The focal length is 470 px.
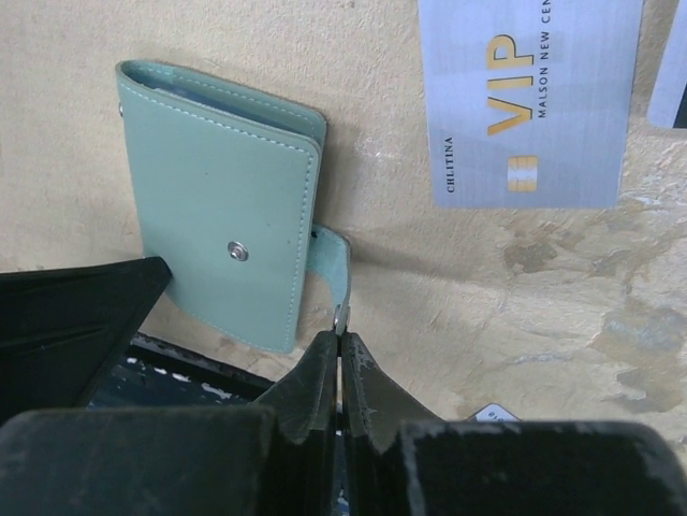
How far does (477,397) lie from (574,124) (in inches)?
4.49

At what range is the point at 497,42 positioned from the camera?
0.410 ft

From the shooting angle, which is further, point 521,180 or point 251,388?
point 251,388

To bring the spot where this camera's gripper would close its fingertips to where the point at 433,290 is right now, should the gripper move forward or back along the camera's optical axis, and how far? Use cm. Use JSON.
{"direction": "forward", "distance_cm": 2.5}

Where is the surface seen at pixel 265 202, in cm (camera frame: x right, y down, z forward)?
(-2.6, -1.8, 15.5)

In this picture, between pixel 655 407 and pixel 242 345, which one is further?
pixel 242 345

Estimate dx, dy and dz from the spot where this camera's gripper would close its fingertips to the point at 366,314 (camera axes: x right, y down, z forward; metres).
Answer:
(0.010, -0.005, 0.043)

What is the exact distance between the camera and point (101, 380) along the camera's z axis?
0.568ft

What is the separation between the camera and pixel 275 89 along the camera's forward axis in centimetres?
15.6

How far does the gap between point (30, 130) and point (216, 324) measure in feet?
0.393

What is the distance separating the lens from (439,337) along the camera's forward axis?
0.599 feet

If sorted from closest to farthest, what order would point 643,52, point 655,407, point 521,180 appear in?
point 643,52
point 521,180
point 655,407

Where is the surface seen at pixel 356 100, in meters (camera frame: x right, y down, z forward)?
(0.004, -0.050, 0.148)

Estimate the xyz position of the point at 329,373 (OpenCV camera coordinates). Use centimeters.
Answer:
(-0.3, 2.6, 10.4)

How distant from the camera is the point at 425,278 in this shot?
6.76 inches

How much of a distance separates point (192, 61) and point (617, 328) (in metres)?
0.170

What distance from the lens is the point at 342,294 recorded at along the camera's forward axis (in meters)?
0.169

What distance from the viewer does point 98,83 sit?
0.594 ft

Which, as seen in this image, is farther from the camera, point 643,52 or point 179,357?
point 179,357

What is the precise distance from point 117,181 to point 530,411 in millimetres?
199

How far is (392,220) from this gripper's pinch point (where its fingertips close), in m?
0.048

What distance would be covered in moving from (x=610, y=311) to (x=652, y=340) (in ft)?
0.055

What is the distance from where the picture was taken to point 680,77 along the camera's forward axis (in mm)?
105

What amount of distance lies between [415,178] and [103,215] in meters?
0.151

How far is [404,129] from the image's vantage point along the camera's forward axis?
0.481ft

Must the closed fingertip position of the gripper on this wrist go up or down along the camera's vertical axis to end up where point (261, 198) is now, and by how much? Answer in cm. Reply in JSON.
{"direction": "up", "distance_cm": 4.8}

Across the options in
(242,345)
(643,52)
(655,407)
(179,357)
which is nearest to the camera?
(643,52)
